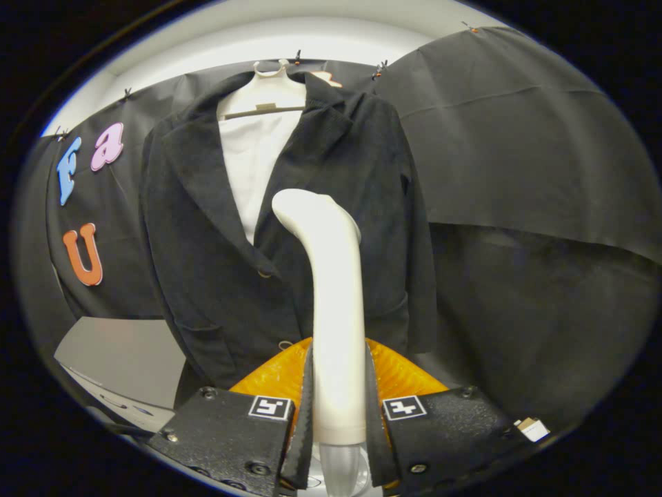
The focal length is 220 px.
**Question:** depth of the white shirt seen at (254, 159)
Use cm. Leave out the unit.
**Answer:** 23.7

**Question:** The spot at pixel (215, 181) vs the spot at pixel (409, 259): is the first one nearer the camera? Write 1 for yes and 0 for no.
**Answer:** 1

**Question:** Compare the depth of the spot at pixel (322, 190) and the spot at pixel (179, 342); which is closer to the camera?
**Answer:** spot at pixel (322, 190)

